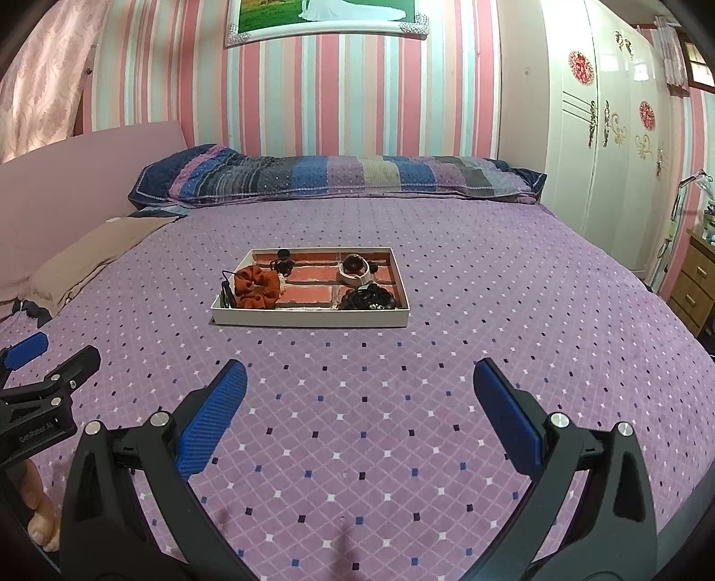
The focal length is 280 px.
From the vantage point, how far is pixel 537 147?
1150 mm

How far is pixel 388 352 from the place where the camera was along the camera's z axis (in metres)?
0.391

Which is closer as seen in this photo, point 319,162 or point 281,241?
point 281,241

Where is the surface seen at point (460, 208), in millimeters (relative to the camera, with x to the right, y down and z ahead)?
(424, -313, 1052)

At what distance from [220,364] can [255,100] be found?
5.955 ft

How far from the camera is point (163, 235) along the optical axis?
836 millimetres

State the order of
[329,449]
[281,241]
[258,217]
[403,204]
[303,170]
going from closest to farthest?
[329,449] < [281,241] < [258,217] < [403,204] < [303,170]

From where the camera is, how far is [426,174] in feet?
3.897

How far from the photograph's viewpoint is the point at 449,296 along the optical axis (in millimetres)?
517

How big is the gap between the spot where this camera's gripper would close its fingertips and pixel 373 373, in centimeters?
23.9

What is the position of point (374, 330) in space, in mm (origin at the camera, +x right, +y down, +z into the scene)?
(28, 72, 433)

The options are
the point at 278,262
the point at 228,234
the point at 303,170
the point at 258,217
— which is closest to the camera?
the point at 278,262

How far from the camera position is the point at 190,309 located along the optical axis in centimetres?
46.7

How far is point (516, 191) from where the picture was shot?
120.1 cm

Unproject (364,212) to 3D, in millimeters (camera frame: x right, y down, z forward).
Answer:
(29, -259, 978)

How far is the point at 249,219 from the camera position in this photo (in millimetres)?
948

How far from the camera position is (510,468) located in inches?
8.46

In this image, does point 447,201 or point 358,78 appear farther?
point 358,78

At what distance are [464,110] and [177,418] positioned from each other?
2.040 m

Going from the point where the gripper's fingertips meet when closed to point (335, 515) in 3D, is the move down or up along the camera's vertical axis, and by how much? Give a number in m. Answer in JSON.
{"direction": "down", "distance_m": 0.178}

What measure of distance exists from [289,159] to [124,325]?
1387mm

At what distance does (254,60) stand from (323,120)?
2.294 ft

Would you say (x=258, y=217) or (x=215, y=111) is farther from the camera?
(x=215, y=111)

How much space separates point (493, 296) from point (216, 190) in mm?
1247

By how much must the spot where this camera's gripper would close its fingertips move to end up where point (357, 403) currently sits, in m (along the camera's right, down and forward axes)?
(0.000, 0.106, 0.182)

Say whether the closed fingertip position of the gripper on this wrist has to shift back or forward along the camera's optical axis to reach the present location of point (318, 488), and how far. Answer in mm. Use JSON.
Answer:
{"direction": "forward", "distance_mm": 86}

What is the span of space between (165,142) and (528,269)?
2054 mm
